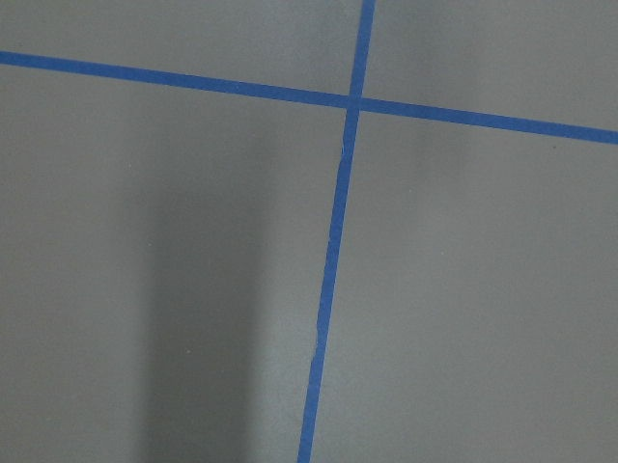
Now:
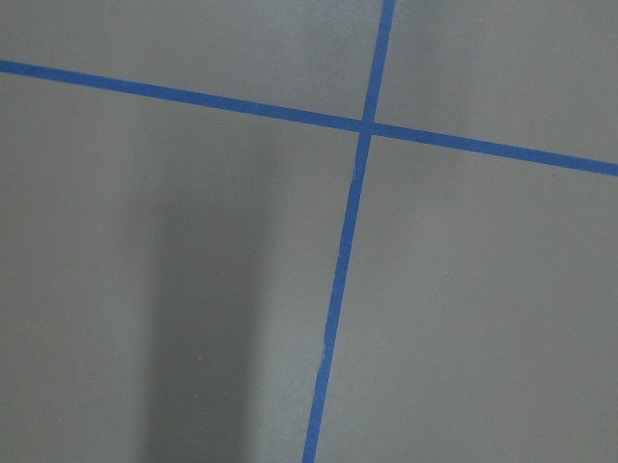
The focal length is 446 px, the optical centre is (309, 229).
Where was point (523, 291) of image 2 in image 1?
[525, 271]
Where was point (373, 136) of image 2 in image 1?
[361, 112]
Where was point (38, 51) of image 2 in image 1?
[6, 36]
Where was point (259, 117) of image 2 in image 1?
[240, 96]
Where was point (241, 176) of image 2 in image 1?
[224, 159]
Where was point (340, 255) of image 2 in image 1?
[331, 239]
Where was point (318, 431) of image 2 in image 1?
[314, 422]
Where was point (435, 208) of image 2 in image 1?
[430, 186]
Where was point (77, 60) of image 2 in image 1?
[47, 43]
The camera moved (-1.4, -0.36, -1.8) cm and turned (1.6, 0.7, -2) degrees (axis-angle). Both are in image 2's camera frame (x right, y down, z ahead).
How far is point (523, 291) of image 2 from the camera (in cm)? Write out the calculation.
Match in image 1: (525, 271)
Lens distortion: small
Corrected for the turn = (525, 271) rotated by (-1.6, -0.7, 2) degrees = (517, 291)
Shift in x = 517 - 523 = -6 px, too small to triangulate
Depth by eye ~ 38.0 cm
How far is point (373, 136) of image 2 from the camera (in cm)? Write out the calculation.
Match in image 1: (361, 112)
Lens distortion: small
Corrected for the turn = (361, 112) rotated by (-1.6, -0.7, 2) degrees = (359, 127)
Shift in x = 359 - 373 = -14 px
Pixels from centre = 359 - 309 = 50 px
Depth = (focal length * move right - pixels from centre * move ahead) / shift = (446 * (-1.4) - 50 * (-1.8)) / (-14) = (-624.4 - (-90)) / (-14) = -534.4 / (-14) = 38.2 cm
